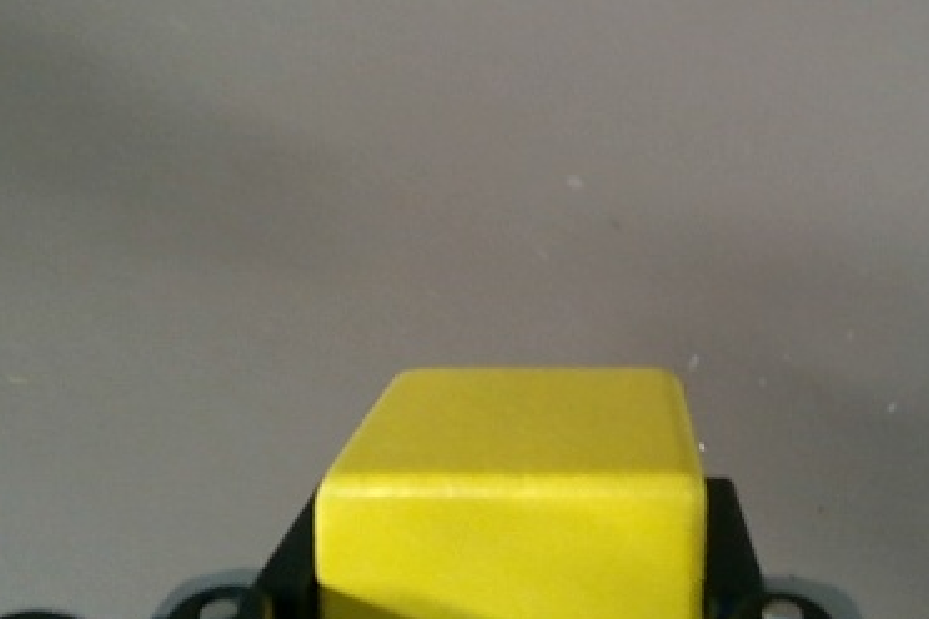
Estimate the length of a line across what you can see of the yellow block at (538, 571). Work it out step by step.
Actual size ≈ 5.0 cm
Opposite edges: (318, 571), (702, 571)
Size in the image = 702 - 318 = 384 px
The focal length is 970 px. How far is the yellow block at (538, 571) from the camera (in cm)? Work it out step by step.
Depth = focal length × actual size / size in the image = 970 × 5.0 / 384 = 12.6 cm
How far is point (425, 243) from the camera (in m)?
0.379
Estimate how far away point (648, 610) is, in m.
0.123
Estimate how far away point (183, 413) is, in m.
0.400
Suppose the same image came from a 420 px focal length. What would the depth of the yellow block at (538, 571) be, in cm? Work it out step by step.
Depth = focal length × actual size / size in the image = 420 × 5.0 / 384 = 5.5 cm
